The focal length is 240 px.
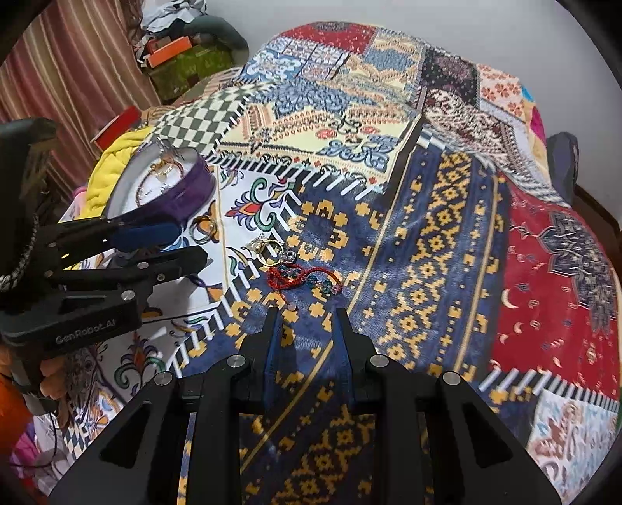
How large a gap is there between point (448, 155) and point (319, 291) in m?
0.136

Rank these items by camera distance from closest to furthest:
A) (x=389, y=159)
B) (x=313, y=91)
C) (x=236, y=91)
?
1. (x=389, y=159)
2. (x=313, y=91)
3. (x=236, y=91)

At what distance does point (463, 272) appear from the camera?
12.2cm

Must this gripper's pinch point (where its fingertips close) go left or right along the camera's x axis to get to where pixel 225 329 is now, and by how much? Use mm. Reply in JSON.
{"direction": "left", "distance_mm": 46}

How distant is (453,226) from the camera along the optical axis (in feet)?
0.429

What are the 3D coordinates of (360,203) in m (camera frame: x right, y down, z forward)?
(0.036, -0.034, 0.148)

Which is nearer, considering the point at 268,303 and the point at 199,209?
the point at 268,303

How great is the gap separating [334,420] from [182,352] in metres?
0.091

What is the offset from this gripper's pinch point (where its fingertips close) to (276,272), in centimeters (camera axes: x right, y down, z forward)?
(-1.8, -2.7, 2.1)

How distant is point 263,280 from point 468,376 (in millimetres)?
132

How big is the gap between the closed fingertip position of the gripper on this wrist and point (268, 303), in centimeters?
2.5

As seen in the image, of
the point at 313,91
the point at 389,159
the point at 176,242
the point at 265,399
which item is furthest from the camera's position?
the point at 313,91

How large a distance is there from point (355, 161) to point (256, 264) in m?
0.096

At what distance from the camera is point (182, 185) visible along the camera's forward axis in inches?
6.32

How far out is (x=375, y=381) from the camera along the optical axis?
0.231ft

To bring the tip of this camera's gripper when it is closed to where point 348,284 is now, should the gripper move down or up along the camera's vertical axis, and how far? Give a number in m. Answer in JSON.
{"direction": "up", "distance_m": 0.019}

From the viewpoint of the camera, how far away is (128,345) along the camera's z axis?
0.407 ft

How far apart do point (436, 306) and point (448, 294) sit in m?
0.010

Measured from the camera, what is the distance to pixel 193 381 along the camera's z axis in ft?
0.228

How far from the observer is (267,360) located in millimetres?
82

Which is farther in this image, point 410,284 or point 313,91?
point 313,91

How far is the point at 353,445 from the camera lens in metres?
0.086

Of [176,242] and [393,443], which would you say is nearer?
[393,443]

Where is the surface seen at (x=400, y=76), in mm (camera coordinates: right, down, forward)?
(205, -377, 366)

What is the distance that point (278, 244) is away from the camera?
6.32 inches

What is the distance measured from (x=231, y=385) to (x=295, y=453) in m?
0.069

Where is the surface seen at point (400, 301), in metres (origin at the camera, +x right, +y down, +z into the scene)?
(0.057, 0.026, 0.130)
